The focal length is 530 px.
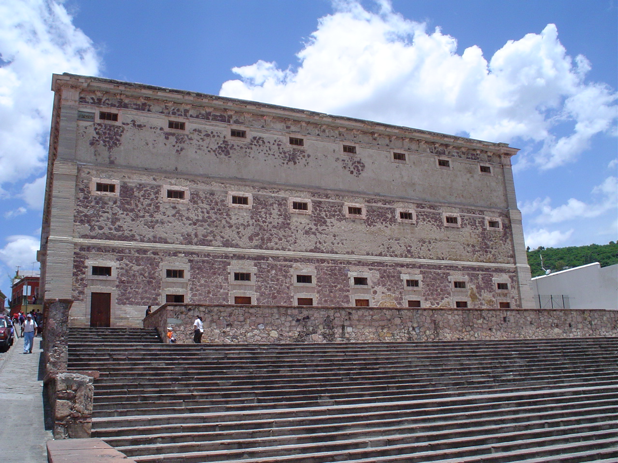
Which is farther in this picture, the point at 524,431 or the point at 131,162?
the point at 131,162

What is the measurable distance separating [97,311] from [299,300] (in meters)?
7.53

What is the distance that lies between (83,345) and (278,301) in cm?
886

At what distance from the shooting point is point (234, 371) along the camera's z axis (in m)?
11.1

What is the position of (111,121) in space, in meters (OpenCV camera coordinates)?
(-7.55, -4.22, 20.19)

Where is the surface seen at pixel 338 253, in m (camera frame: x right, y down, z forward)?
(1.27, 0.96, 22.50)

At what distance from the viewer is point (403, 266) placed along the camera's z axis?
23578mm

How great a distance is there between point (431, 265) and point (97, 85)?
1592cm

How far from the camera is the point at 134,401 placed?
9.19 meters

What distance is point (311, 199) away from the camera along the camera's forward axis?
74.6 feet

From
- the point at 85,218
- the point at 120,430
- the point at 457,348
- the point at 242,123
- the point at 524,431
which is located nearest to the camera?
the point at 120,430

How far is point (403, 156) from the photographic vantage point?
25422mm

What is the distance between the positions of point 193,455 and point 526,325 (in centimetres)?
1466

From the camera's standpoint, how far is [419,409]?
978 centimetres

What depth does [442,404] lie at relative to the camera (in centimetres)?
1016

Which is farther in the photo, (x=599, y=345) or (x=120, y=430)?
(x=599, y=345)

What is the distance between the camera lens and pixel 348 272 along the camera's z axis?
22.4 meters

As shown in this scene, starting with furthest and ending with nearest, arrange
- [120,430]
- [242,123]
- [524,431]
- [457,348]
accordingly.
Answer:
1. [242,123]
2. [457,348]
3. [524,431]
4. [120,430]

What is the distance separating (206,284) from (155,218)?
3.14m

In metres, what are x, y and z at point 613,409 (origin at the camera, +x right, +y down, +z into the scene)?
(6.30, 3.67, 10.90)

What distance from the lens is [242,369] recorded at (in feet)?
37.0

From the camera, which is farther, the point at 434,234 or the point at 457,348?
the point at 434,234

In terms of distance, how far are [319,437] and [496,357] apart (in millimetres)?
7741
